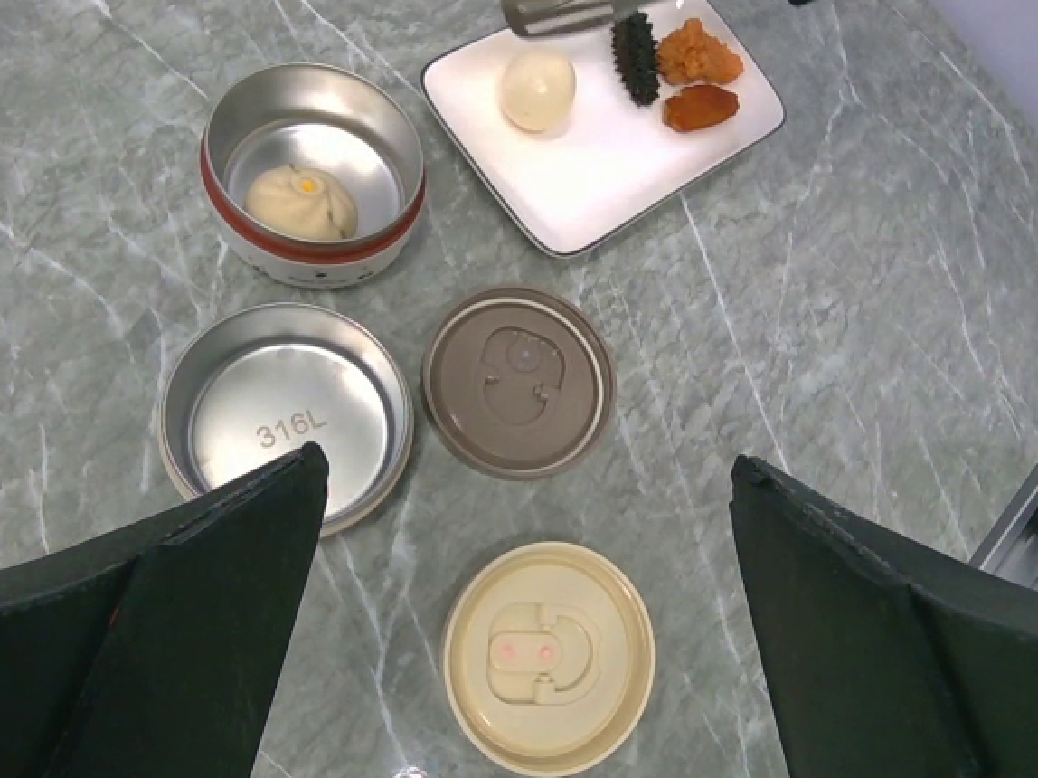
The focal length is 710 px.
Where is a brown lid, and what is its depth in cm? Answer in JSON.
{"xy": [518, 382], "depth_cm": 42.3}
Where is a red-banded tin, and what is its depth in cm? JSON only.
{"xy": [313, 257], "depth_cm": 36.5}
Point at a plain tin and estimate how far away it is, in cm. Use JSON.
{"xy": [286, 420], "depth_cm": 37.2}
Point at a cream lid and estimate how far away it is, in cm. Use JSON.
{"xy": [548, 655], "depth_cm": 38.4}
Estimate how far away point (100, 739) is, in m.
0.077
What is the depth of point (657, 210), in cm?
50.1
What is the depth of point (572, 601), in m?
0.394
